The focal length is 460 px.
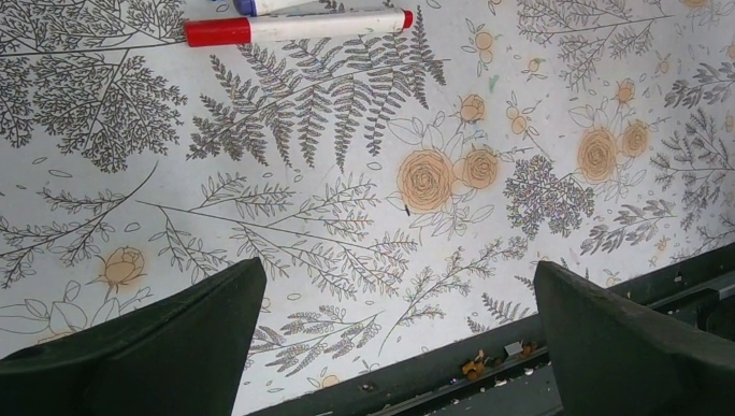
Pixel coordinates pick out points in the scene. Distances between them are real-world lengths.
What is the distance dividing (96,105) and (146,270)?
0.274 ft

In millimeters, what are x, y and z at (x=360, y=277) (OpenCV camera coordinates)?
(-4, 43, 284)

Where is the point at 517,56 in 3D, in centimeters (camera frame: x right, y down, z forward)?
(10.1, -10.2, 30.4)

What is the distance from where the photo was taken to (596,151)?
13.30 inches

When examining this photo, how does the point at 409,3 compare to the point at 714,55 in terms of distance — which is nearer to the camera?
the point at 409,3

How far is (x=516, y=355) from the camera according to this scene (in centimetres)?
35.4

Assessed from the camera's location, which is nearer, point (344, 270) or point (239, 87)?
point (239, 87)

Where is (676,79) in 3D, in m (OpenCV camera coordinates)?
(0.254, -0.106, 0.358)

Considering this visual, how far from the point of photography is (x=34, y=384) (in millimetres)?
61

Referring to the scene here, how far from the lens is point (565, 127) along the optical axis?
1.067 feet

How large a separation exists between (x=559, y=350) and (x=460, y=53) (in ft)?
0.713

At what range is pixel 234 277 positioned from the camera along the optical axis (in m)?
0.128

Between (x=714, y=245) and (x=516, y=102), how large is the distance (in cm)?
25.9

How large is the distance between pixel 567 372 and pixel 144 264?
0.210 metres

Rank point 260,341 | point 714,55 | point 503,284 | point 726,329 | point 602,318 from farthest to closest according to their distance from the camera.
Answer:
point 726,329, point 714,55, point 503,284, point 260,341, point 602,318

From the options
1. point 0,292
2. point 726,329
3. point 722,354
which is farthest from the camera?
point 726,329

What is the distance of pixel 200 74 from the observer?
24.2 centimetres

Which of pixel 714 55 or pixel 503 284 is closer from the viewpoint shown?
pixel 503 284

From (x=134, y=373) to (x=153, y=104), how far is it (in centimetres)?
18.6

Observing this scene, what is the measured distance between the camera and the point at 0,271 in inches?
8.83

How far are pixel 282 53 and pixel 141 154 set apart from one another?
3.50 inches

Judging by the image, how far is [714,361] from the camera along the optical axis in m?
0.064

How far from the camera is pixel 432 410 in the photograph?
31.4 cm
